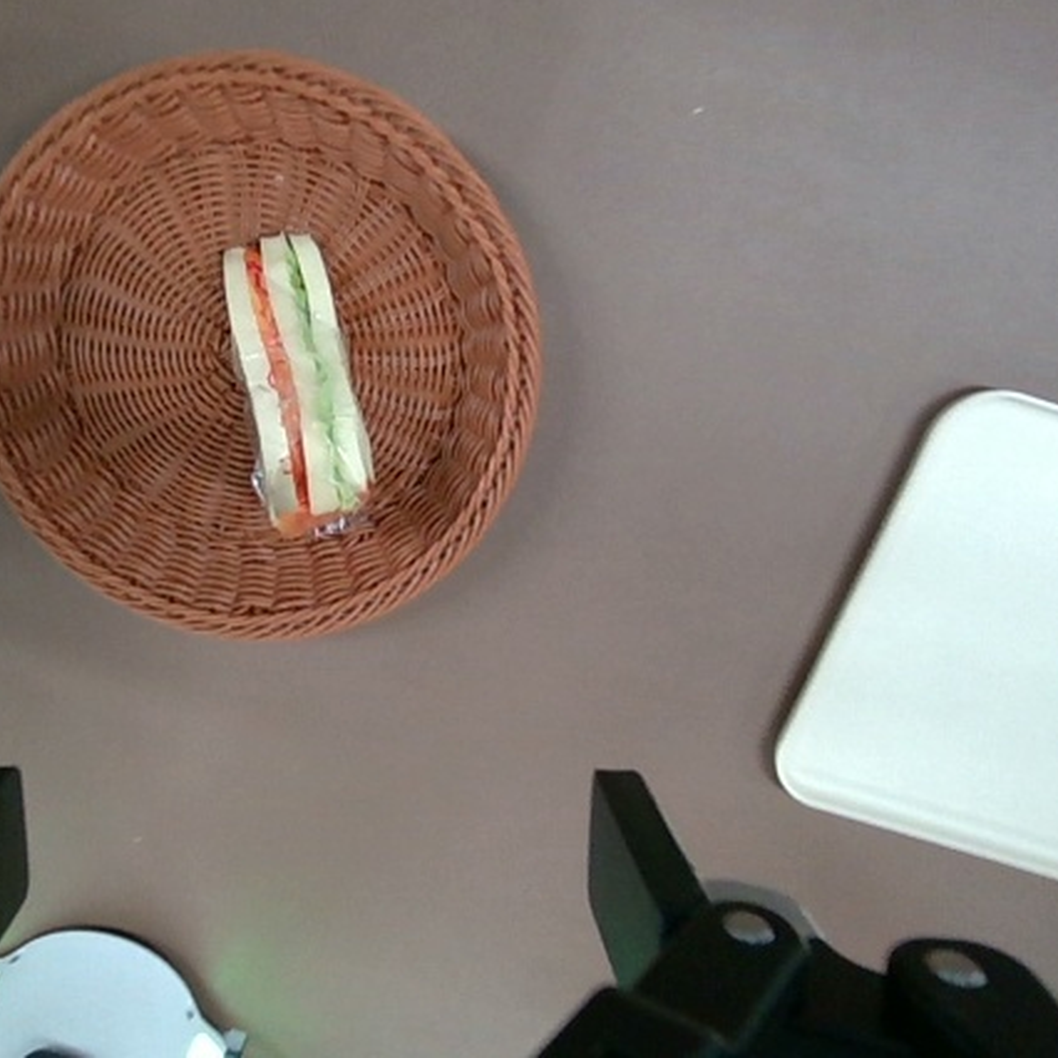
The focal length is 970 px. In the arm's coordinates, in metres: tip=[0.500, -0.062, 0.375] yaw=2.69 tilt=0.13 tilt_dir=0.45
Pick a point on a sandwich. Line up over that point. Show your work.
Sandwich: at (296, 381)
Where the gripper would land: (413, 392)
Offset right in the picture: about -0.049 m
Offset up in the picture: about 0.019 m
Picture right, in the arm's axes = (cos(yaw), sin(yaw)) = (cos(2.69), sin(2.69)) = (-0.900, 0.436)
Picture up, in the arm's axes = (-sin(yaw), cos(yaw)) = (-0.436, -0.900)
Move = offset right * picture right + offset up * picture up = -0.049 * (-0.900, 0.436) + 0.019 * (-0.436, -0.900) = (0.036, -0.038) m
Goal = tip + move = (0.500, -0.062) + (0.036, -0.038) = (0.536, -0.100) m
Length of the move = sqrt(0.036^2 + (-0.038)^2) = 0.052 m
Lined up before moving (within 0.02 m)? 0.052 >= 0.02, so no
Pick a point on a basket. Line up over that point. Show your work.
Basket: at (98, 490)
Where the gripper would land: (413, 392)
Offset right in the picture: about -0.174 m
Offset up in the picture: about -0.053 m
Picture right, in the arm's axes = (cos(yaw), sin(yaw)) = (cos(2.69), sin(2.69)) = (-0.900, 0.436)
Picture up, in the arm's axes = (-sin(yaw), cos(yaw)) = (-0.436, -0.900)
Move = offset right * picture right + offset up * picture up = -0.174 * (-0.900, 0.436) + (-0.053) * (-0.436, -0.900) = (0.180, -0.028) m
Goal = tip + move = (0.500, -0.062) + (0.180, -0.028) = (0.680, -0.090) m
Length of the move = sqrt(0.180^2 + (-0.028)^2) = 0.182 m
Lined up before moving (within 0.02 m)? 0.182 >= 0.02, so no
